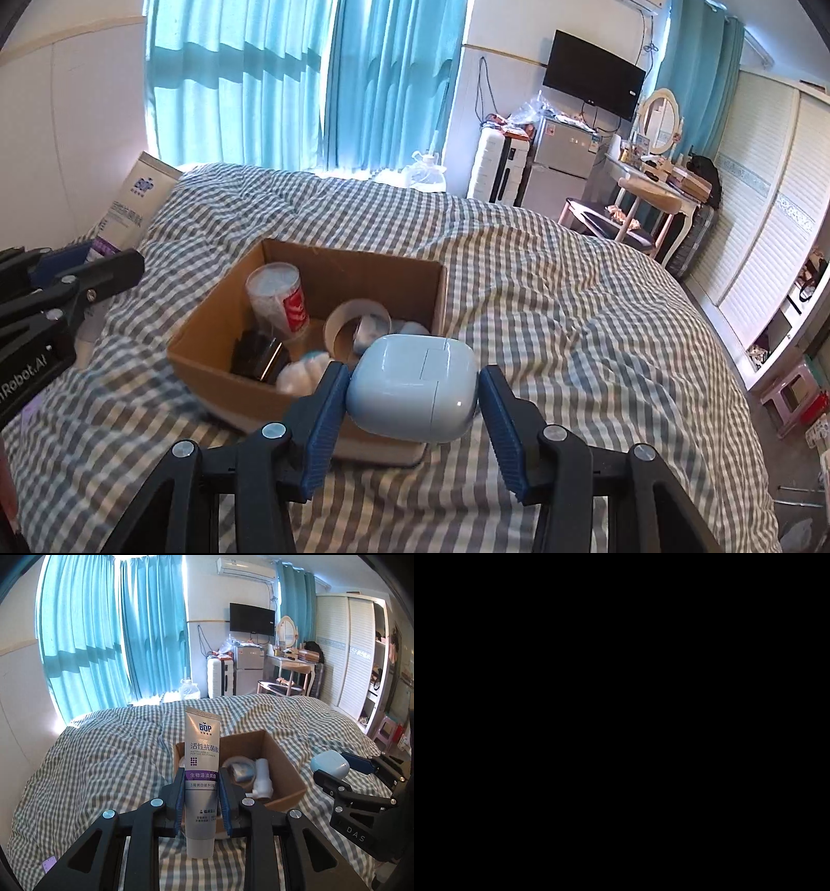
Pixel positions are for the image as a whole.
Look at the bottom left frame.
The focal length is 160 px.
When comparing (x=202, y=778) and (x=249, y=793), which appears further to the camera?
(x=249, y=793)

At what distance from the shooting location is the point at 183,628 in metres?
1.904

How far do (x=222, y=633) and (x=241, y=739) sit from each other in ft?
6.897

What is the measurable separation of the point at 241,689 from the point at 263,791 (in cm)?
191.7

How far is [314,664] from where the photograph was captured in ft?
6.012

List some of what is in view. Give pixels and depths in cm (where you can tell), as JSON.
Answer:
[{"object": "suitcase", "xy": [220, 677], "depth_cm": 187.4}, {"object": "purple slip", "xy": [49, 864]}, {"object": "grey toothpaste tube", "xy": [202, 762], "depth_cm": 11.1}, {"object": "open cardboard box", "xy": [284, 762], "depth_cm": 28.6}, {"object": "white bottle", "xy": [260, 775], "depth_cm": 32.7}, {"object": "fridge", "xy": [248, 671], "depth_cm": 190.2}]

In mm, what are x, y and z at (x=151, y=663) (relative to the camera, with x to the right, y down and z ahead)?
(-712, -1006, 2087)

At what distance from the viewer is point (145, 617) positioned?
168.7cm

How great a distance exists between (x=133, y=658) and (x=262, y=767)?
228.0 cm

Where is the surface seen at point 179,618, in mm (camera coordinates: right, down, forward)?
(-303, -1602, 1803)

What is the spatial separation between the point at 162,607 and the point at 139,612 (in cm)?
31.2

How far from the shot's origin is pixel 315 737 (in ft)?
1.455

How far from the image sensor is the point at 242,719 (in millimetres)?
548

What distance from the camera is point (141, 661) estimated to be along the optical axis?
80.04 inches

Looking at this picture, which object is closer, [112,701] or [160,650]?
[112,701]

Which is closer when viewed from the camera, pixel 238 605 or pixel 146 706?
pixel 146 706

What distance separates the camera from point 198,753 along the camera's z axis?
0.370 feet

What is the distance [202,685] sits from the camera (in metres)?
2.327
